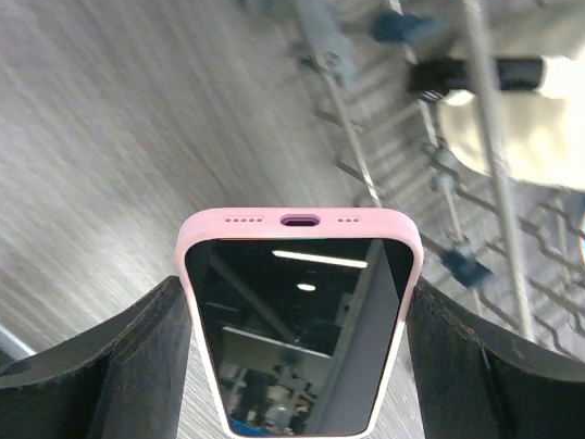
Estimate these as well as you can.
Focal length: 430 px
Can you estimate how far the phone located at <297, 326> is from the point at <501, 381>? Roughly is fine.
9 cm

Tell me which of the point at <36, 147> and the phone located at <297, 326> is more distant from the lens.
the point at <36, 147>

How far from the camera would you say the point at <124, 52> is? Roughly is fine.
20 cm

